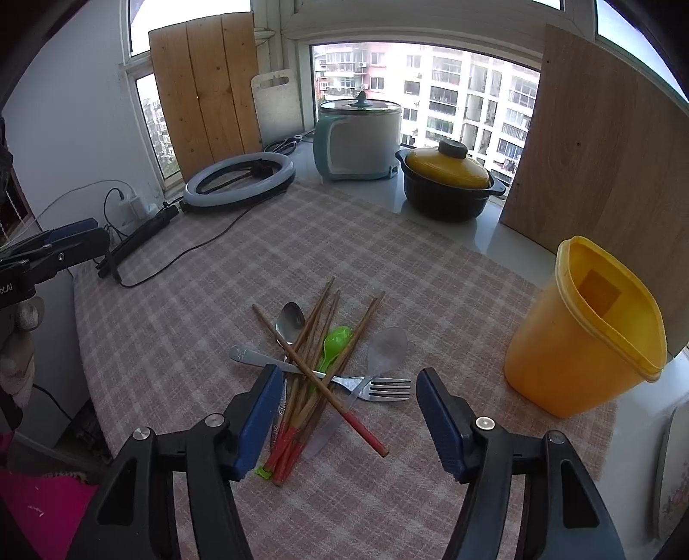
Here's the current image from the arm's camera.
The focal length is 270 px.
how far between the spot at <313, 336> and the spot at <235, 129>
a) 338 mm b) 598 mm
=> b) 598 mm
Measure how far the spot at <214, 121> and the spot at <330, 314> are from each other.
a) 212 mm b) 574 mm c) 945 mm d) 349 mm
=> b) 574 mm
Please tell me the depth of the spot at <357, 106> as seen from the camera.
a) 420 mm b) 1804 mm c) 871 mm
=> a) 420 mm
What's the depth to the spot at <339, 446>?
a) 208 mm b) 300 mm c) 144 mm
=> a) 208 mm
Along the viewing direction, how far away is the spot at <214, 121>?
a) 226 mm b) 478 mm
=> b) 478 mm
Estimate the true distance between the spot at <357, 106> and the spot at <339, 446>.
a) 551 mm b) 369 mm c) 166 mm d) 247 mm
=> a) 551 mm
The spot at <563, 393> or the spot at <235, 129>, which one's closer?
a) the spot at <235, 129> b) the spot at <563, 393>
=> b) the spot at <563, 393>
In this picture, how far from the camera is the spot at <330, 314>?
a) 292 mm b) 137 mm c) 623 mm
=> a) 292 mm
